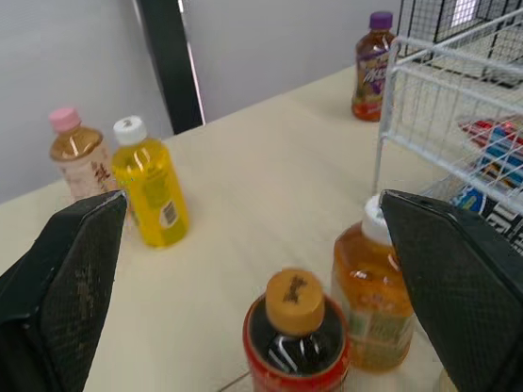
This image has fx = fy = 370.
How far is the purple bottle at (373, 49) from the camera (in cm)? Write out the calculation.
Actual size ≈ 15.7 cm
Opposite edges: (360, 120), (381, 11)
Size in the image = √((381 − 360)² + (120 − 11)²) = 111 px
Depth = focal length × actual size / size in the image = 370 × 15.7 / 111 = 52.3 cm
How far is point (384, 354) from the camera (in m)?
0.272
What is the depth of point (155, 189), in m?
0.380
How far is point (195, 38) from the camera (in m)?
0.811
